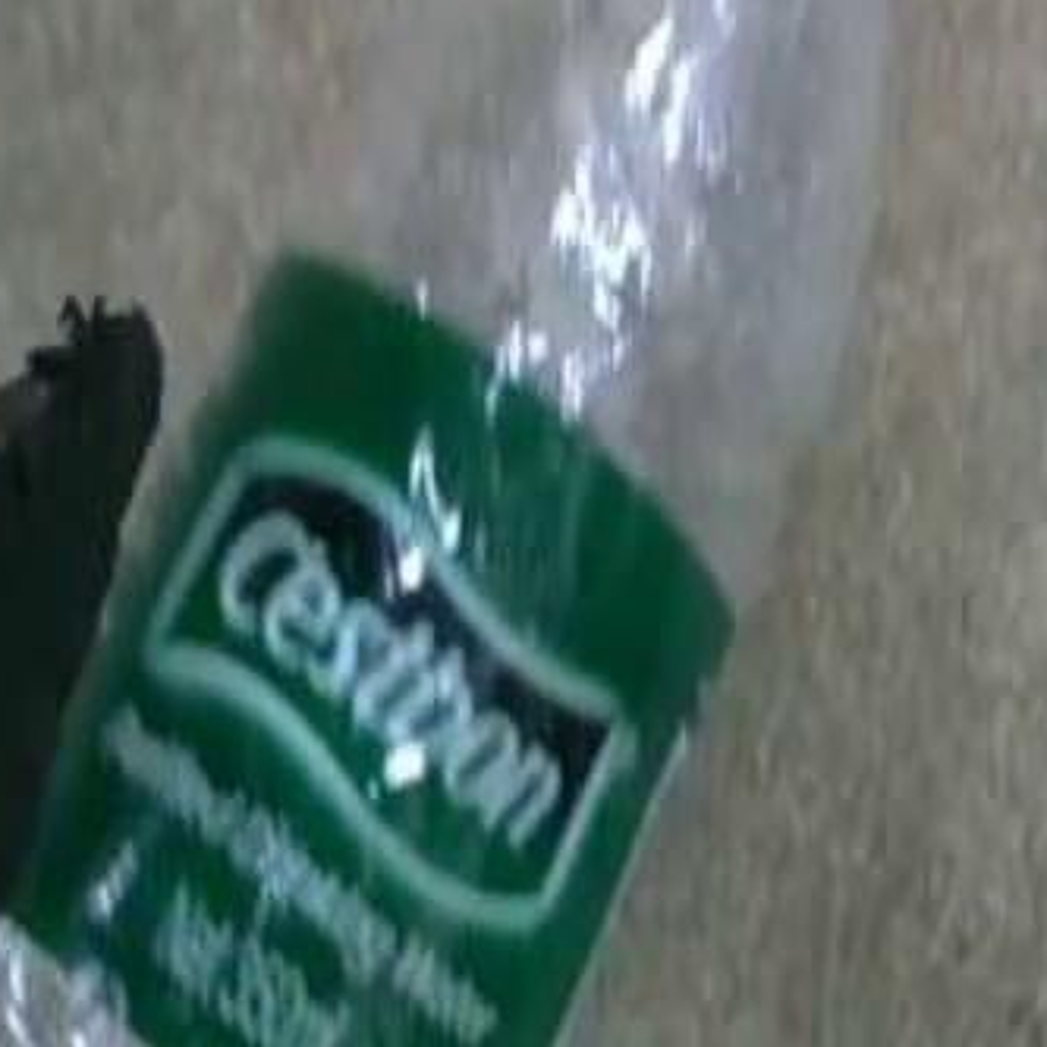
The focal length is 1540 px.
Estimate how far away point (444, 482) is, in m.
0.146
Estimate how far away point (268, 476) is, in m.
0.146
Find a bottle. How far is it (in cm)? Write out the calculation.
Pixel: (444, 570)
Edges: (196, 427), (724, 640)
Size in pixels = √((724 − 196)² + (640 − 427)²) = 569 px
Real size ≈ 5.6 cm
Distance = focal length × real size ÷ size in pixels = 1540 × 5.6 ÷ 569 = 15.2 cm
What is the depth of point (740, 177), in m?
0.172
